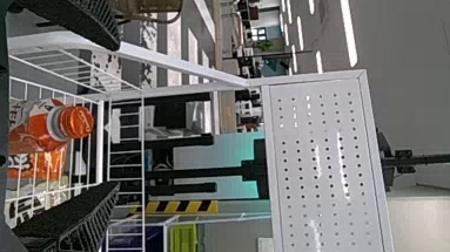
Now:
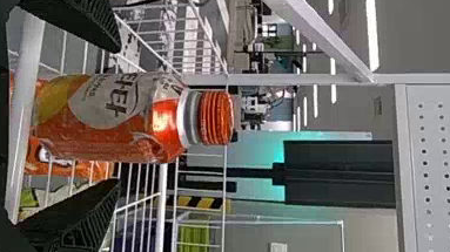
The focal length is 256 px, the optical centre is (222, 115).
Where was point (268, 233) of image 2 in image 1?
[255, 229]
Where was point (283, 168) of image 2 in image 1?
[250, 164]
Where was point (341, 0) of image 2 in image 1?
[320, 1]
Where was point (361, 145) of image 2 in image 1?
hidden
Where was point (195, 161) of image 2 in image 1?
[181, 165]
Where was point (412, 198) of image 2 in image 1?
[275, 169]
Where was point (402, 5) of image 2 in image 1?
[371, 1]
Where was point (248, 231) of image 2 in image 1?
[236, 229]
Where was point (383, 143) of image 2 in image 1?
hidden
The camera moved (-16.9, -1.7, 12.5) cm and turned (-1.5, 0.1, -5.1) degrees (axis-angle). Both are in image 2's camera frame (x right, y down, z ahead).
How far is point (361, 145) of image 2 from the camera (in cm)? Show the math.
Match in image 1: hidden, so can't triangulate
Estimated depth ≈ 124.1 cm
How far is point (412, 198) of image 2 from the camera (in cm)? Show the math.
Match in image 1: (275, 169)
Lens distortion: small
Without the rotation = (275, 169) rotated by (1.5, -0.1, 5.1) degrees = (270, 166)
Disparity in x = 270 - 412 = -142 px
Pixels from centre = 270 - 222 = 48 px
Depth = (focal length · move right - pixels from centre · move ahead) / disparity = (256 · (-16.9) - 48 · 12.5) / (-142) = (-4326.4 - 600) / (-142) = -4926.4 / (-142) = 34.7 cm
